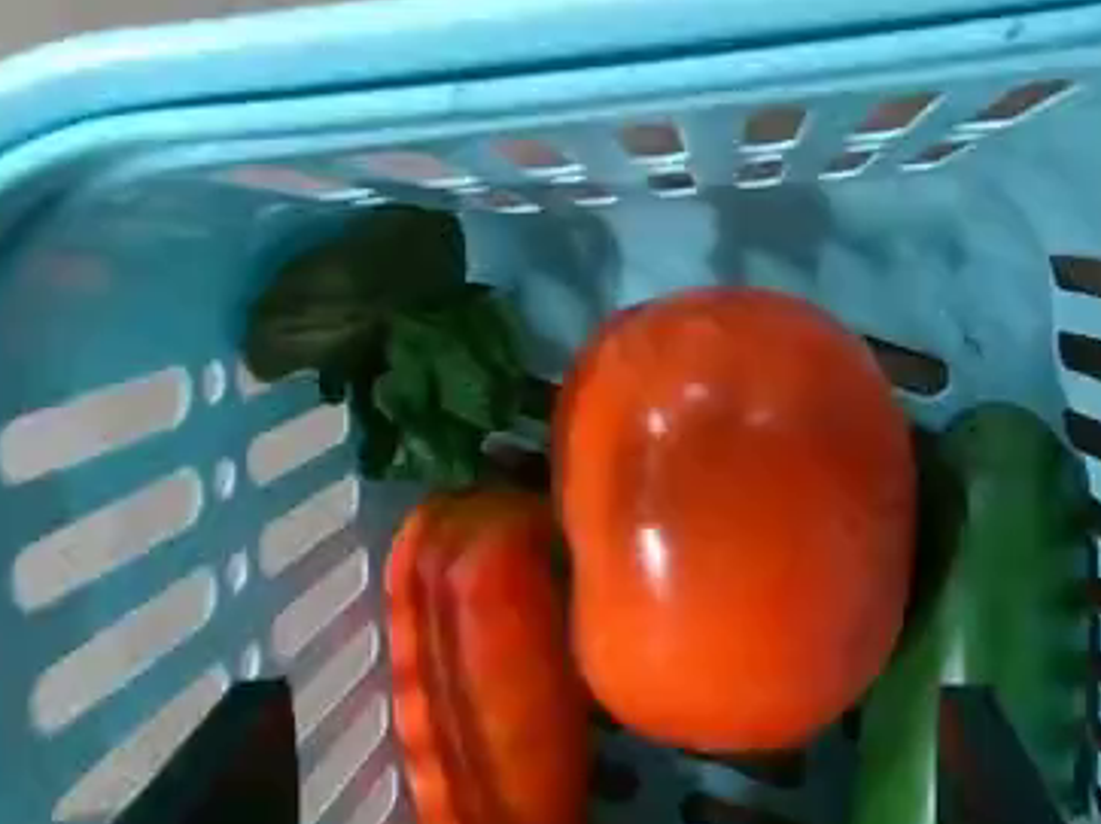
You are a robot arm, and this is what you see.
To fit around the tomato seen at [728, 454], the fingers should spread 63 millimetres.
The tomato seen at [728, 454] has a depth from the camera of 199 millimetres.
